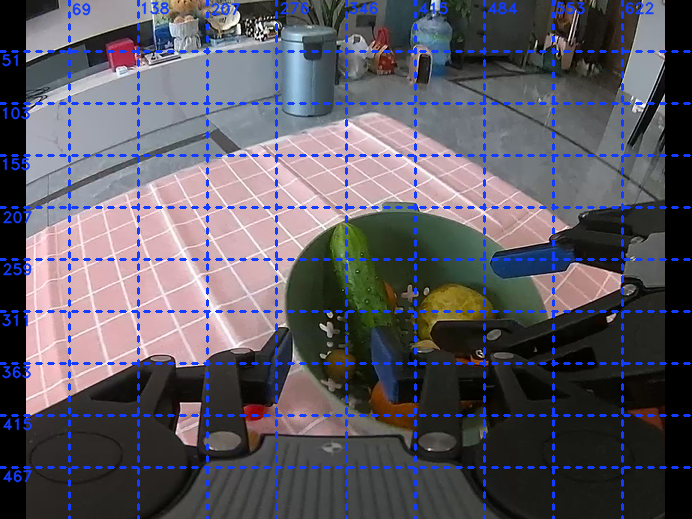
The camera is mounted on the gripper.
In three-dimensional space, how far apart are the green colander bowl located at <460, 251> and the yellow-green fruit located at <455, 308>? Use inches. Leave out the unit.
2.7
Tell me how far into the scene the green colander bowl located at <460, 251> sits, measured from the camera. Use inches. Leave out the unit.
12.8
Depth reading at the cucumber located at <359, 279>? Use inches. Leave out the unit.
11.0
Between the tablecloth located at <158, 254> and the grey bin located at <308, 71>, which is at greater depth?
grey bin
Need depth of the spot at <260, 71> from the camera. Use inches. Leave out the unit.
62.8
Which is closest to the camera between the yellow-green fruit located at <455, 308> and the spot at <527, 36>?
yellow-green fruit located at <455, 308>
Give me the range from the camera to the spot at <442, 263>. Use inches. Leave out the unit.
13.3
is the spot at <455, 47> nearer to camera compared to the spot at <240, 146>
No
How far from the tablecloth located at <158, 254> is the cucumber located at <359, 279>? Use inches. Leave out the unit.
9.6
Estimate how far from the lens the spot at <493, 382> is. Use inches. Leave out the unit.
3.6
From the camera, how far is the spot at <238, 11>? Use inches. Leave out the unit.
60.1
